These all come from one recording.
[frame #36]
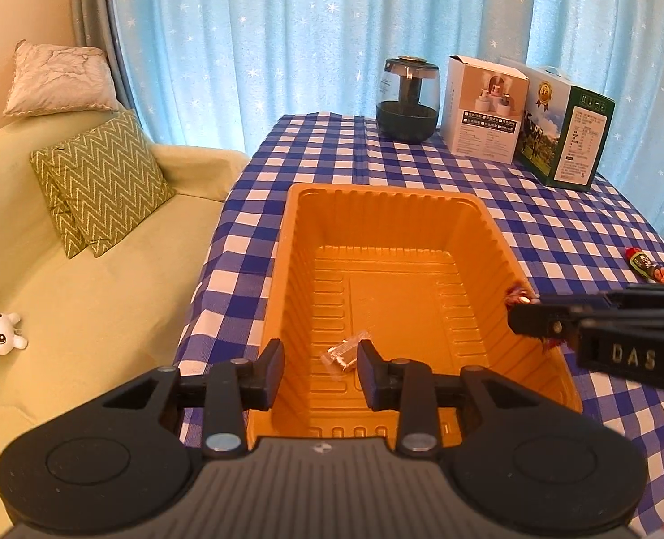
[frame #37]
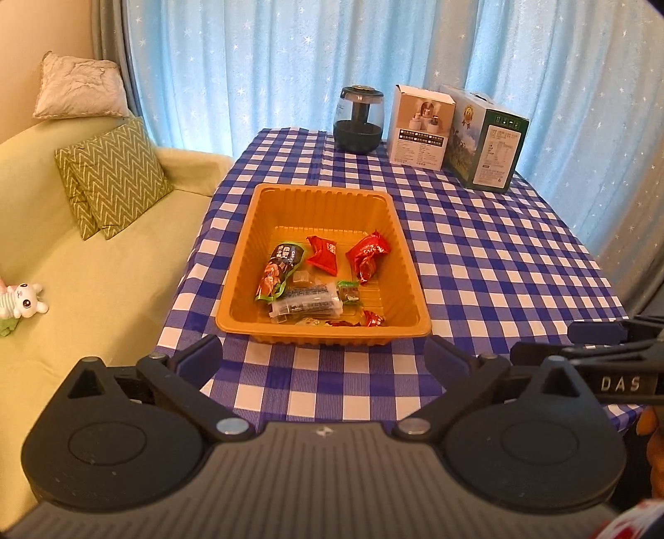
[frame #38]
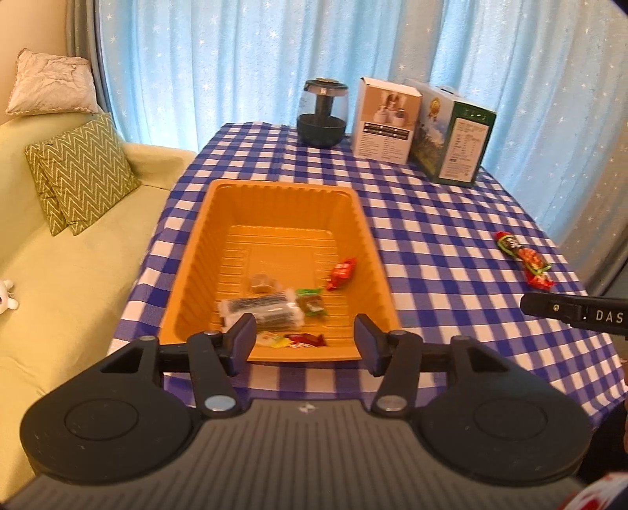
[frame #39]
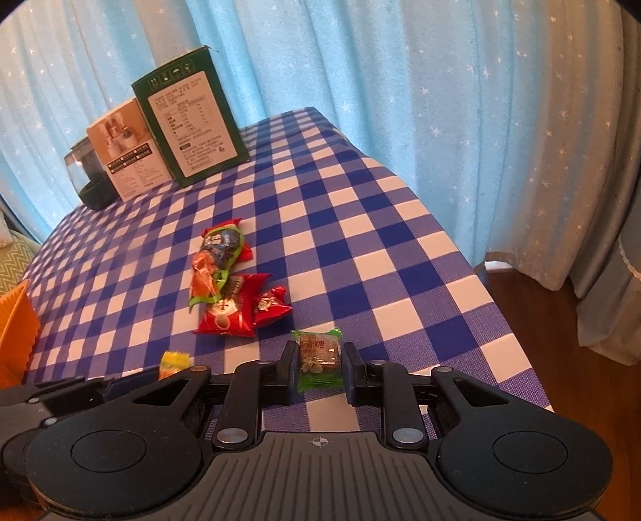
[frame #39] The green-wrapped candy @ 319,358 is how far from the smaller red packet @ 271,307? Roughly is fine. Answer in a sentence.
A string stretched from the smaller red packet @ 271,307 to the green-wrapped candy @ 319,358 would measure 9 centimetres.

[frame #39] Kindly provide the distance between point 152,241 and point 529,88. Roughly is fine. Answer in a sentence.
The direct distance between point 152,241 and point 529,88 works out to 96 centimetres.

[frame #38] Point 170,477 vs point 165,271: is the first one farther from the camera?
No

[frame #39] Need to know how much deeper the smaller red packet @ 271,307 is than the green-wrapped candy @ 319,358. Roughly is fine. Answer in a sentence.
The smaller red packet @ 271,307 is farther from the camera than the green-wrapped candy @ 319,358 by 8 centimetres.

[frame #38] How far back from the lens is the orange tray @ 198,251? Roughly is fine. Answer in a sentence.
The orange tray @ 198,251 is at a depth of 32 centimetres.

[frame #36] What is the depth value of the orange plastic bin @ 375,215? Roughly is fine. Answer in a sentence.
The orange plastic bin @ 375,215 appears at a camera distance of 36 centimetres.

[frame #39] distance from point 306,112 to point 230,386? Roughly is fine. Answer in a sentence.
Between point 306,112 and point 230,386, the distance is 67 centimetres.

